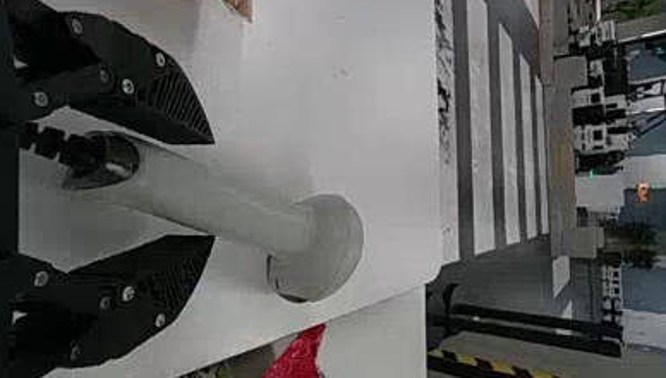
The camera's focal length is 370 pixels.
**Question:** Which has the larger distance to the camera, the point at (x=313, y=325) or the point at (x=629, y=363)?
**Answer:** The point at (x=629, y=363)

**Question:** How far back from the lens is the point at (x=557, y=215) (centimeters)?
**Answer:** 574 cm

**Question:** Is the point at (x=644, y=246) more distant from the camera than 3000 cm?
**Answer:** Nope

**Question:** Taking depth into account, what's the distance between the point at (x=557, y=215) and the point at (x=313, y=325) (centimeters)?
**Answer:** 646 cm

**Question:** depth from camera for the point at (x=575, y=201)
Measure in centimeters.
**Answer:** 669 cm

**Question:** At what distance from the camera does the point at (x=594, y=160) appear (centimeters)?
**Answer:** 839 cm

